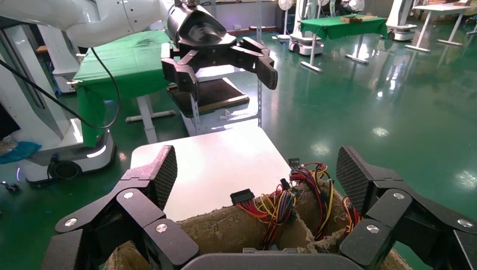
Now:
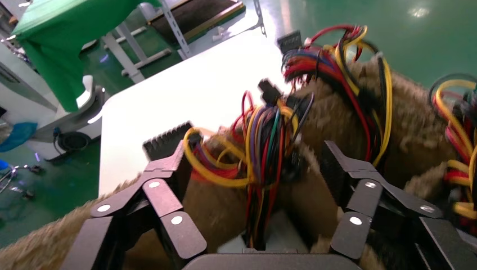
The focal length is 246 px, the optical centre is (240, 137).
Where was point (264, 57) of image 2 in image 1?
[262, 148]
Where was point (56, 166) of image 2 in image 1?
[34, 189]
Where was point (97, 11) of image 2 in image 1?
[143, 80]
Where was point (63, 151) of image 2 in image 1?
[50, 177]
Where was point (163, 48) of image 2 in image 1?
[170, 109]
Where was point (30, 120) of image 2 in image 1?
[35, 141]
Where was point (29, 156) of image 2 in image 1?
[9, 173]
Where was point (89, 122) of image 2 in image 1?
[88, 156]
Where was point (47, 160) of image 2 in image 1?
[28, 181]
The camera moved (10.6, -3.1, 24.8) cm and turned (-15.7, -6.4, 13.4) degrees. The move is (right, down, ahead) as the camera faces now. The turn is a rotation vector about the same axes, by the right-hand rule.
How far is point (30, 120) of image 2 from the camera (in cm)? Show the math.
Match in image 1: (35, 141)
Lens distortion: small
Corrected for the turn = (35, 141) rotated by (15.7, 6.4, -13.4) degrees = (75, 117)
Parallax in x = 75 - 30 = 45 px
Pixels from centre = 75 - 240 = -165 px
Depth = (focal length * move right - pixels from centre * move ahead) / parallax = (246 * 10.6 - (-165) * 24.8) / 45 = (2607.6 - (-4092)) / 45 = 6699.6 / 45 = 148.9 cm
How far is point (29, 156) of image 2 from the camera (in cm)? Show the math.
Match in image 1: (9, 173)
Lens distortion: small
Corrected for the turn = (9, 173) rotated by (15.7, 6.4, -13.4) degrees = (66, 149)
Parallax in x = 66 - 29 = 37 px
Pixels from centre = 66 - 240 = -174 px
Depth = (focal length * move right - pixels from centre * move ahead) / parallax = (246 * 10.6 - (-174) * 24.8) / 37 = (2607.6 - (-4315.2)) / 37 = 6922.8 / 37 = 187.1 cm
